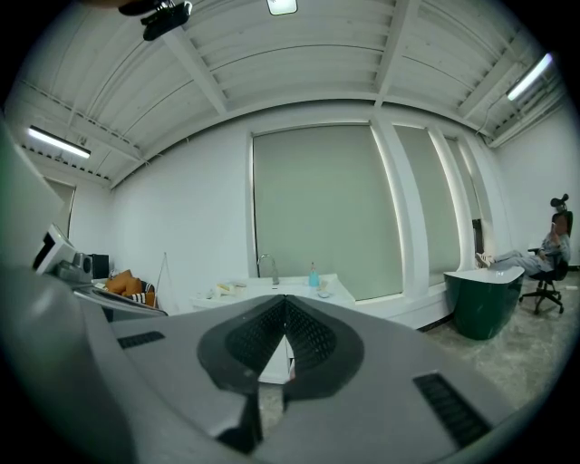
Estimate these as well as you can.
In terms of distance from the camera, does the vanity seen at column 263, row 288 exceed point column 269, row 199? no
In terms of distance from the camera, does point column 406, row 198 exceed point column 274, row 121? no
Work out how far point column 296, row 258 is from the camera's viewpoint. From where the picture was taken, point column 296, row 258 is about 133 centimeters away.
the depth at point column 241, row 233? Point column 241, row 233 is at a depth of 122 centimeters.
How far away from the viewer does point column 345, row 210 sit? The photo places point column 345, row 210 at a depth of 131 centimeters.
Distance from the vanity seen at column 263, row 288 to point column 345, row 210? The straight-line distance between point column 345, row 210 and the vanity seen at column 263, row 288 is 105 centimeters.
